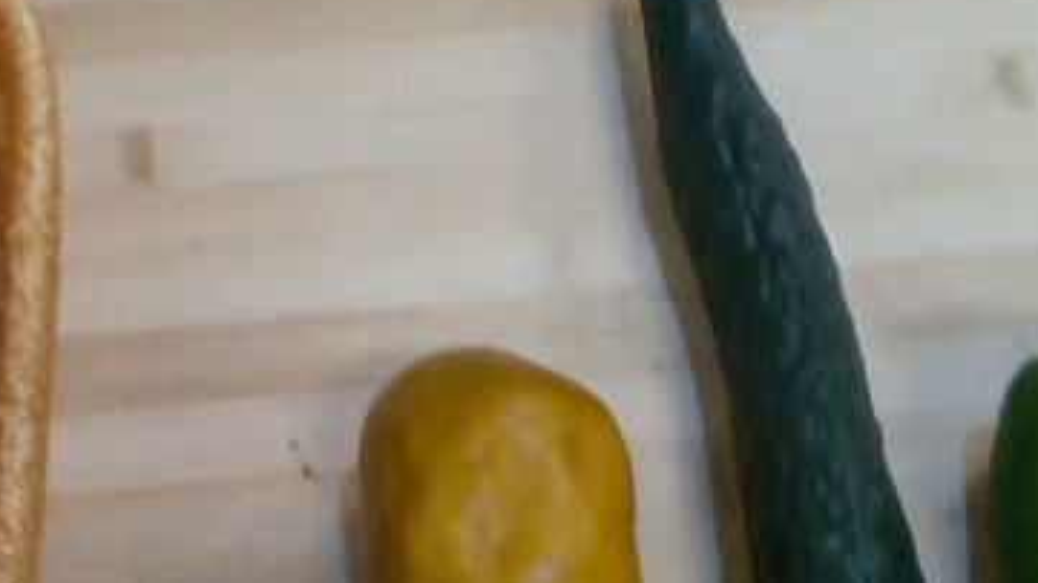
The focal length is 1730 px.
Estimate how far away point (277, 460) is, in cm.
44.0
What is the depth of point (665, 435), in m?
0.442
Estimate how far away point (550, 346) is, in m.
0.456
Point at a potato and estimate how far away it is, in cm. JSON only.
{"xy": [498, 532], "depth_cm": 36.9}
